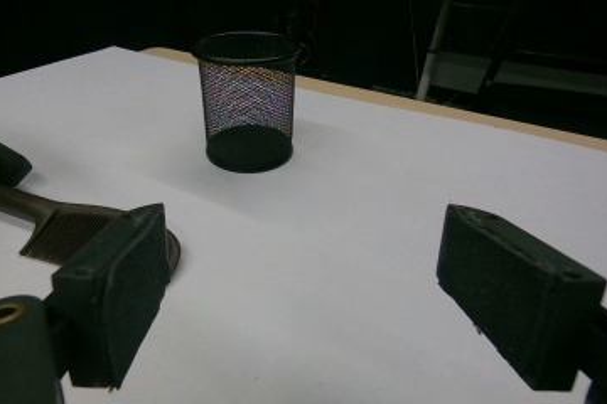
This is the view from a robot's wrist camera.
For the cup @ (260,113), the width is 0.074 m.
